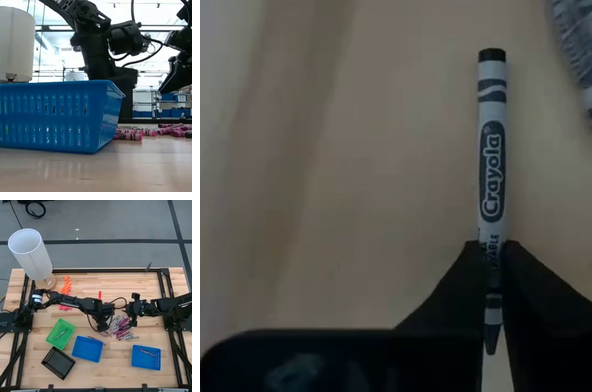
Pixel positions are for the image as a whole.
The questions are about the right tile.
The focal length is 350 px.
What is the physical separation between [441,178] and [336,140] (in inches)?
1.36

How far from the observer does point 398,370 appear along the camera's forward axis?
36mm

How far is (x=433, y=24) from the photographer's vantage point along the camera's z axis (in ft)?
0.346

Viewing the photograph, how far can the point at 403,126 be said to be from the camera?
0.360 ft

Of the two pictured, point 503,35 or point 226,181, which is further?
point 226,181

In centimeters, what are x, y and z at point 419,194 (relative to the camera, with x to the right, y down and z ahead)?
(0.8, -0.1, 11.0)

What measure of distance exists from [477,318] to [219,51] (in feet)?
0.367

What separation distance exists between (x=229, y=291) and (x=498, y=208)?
0.092 meters

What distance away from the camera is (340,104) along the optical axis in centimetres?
11.3

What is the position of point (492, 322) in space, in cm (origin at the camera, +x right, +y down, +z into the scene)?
(2.7, 3.6, 9.5)

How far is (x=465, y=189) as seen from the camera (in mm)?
107

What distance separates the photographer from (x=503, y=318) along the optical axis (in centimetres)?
8.5

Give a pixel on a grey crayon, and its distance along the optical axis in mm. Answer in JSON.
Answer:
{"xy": [491, 163], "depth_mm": 99}

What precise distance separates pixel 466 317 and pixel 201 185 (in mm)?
100

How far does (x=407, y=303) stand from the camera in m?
0.114

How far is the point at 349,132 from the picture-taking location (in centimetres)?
11.3
